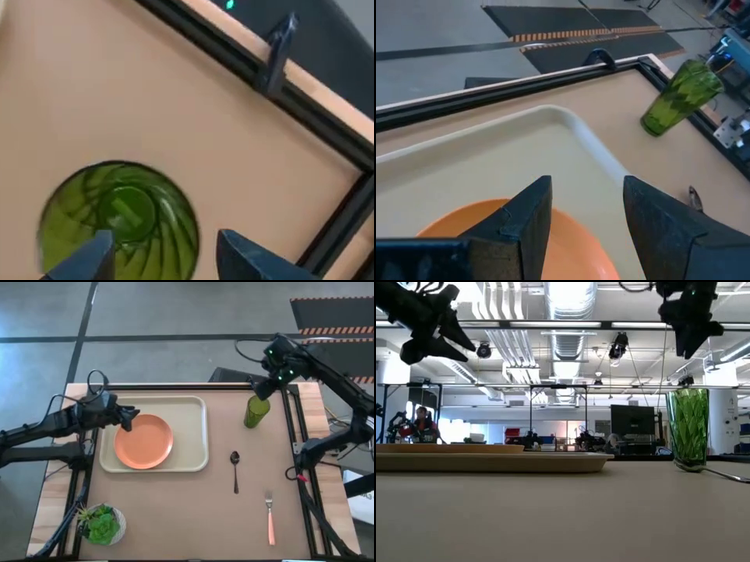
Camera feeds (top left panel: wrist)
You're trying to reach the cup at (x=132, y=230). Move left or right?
Left.
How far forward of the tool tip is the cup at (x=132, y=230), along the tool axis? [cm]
22cm.
